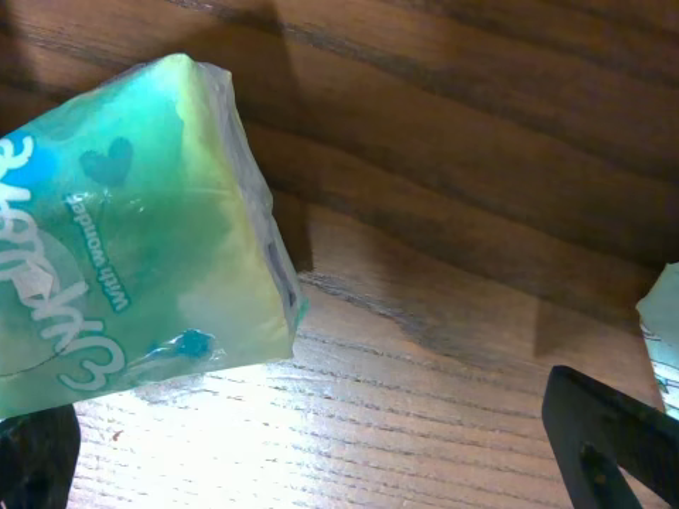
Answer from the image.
Q: I'd like the distance from the camera to the teal Kleenex tissue pack at (89, 283). In m, please.
A: Approximately 0.065 m.
Q: Estimate the camera's range to point (62, 75). In m, please.
A: Approximately 0.087 m.
Q: Camera-to-point (111, 371) range (m)?
A: Approximately 0.070 m.
